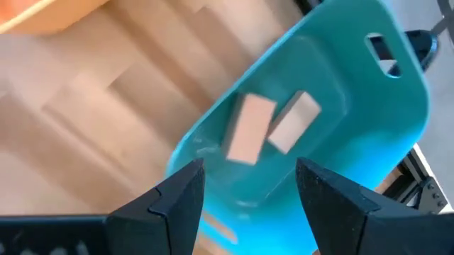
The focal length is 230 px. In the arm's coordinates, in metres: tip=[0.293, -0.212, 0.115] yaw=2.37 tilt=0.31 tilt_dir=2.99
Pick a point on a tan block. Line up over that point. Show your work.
Tan block: at (254, 107)
Spot straight below the gripper: (210, 125)
Gap right in the picture ≈ 0.034 m
Gap up in the picture ≈ 0.019 m
Picture right, in the arm's axes = (cos(yaw), sin(yaw)) = (cos(2.37), sin(2.37)) = (-0.717, 0.697)
Picture up, in the arm's axes = (-sin(yaw), cos(yaw)) = (-0.697, -0.717)
Move = gap right * picture right + gap up * picture up = 0.034 * (-0.717, 0.697) + 0.019 * (-0.697, -0.717) = (-0.038, 0.010) m
New position = tip + move = (0.293, -0.212) + (-0.038, 0.010) = (0.255, -0.202) m
Distance to move = sqrt((-0.038)^2 + 0.010^2) = 0.039 m
Already lined up (within 0.02 m)? 0.039 >= 0.02, so no
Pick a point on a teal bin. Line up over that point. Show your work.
Teal bin: at (363, 133)
Spot straight below the gripper: (210, 125)
Gap right in the picture ≈ 0.155 m
Gap up in the picture ≈ -0.010 m
Picture right, in the arm's axes = (cos(yaw), sin(yaw)) = (cos(2.37), sin(2.37)) = (-0.717, 0.697)
Picture up, in the arm's axes = (-sin(yaw), cos(yaw)) = (-0.697, -0.717)
Move = gap right * picture right + gap up * picture up = 0.155 * (-0.717, 0.697) + (-0.010) * (-0.697, -0.717) = (-0.104, 0.115) m
New position = tip + move = (0.293, -0.212) + (-0.104, 0.115) = (0.189, -0.097) m
Distance to move = sqrt((-0.104)^2 + 0.115^2) = 0.155 m
Already lined up (within 0.02 m)? 0.155 >= 0.02, so no
